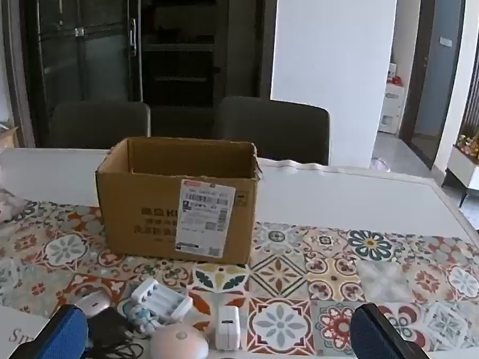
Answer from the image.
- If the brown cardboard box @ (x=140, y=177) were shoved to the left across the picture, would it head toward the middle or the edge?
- the edge
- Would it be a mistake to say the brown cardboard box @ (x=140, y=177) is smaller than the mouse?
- yes
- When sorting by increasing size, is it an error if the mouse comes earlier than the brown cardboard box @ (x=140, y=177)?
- no
